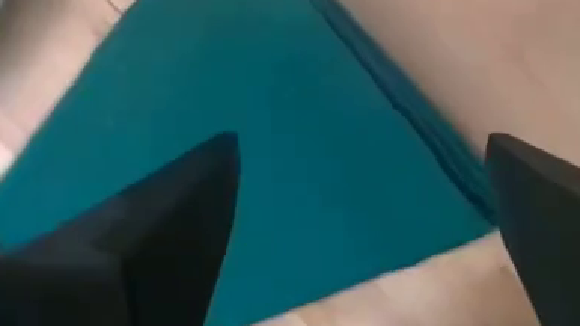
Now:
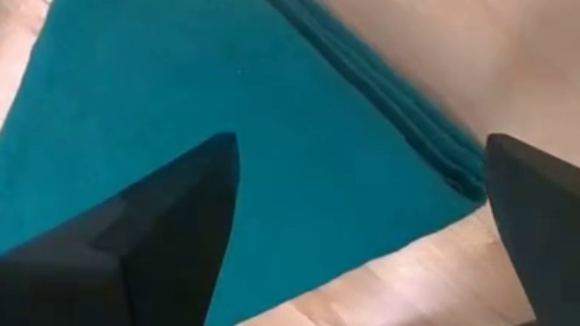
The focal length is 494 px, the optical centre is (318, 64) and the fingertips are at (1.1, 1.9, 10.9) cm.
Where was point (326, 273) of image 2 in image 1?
[340, 285]
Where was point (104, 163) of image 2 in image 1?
[128, 165]
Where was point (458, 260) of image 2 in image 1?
[468, 283]
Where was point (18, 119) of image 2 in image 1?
[60, 113]
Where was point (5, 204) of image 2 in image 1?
[28, 197]
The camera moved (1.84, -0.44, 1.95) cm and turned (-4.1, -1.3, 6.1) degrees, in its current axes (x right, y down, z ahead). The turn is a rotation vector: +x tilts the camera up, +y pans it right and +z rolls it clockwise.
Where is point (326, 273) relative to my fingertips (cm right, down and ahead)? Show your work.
Same point in image 1: (340, 285)
Lens distortion: small
With the camera's turn undone = (340, 285) rotated by (4.1, 1.3, -6.1) degrees = (371, 240)
Parallax in x = 371 - 326 = 45 px
Pixels from centre = 371 - 318 = 53 px
Depth = (focal length * move right - pixels from centre * move ahead) / parallax = (494 * 1.84 - 53 * 1.95) / 45 = (908.96 - 103.35) / 45 = 805.61 / 45 = 17.9 cm
Right of the camera = (x - centre x) * depth / focal length = (326 - 318) * 17.9 / 494 = 0.3 cm
Down from the camera = (y - centre y) * depth / focal length = (273 - 64) * 17.9 / 494 = 7.6 cm
Offset = (right, down, depth) - fingertips = (0.3, 7.6, 17.9) - (1.1, 1.9, 10.9) = (-0.8, 5.7, 7.0) cm
Is that point where the fingertips would close? no
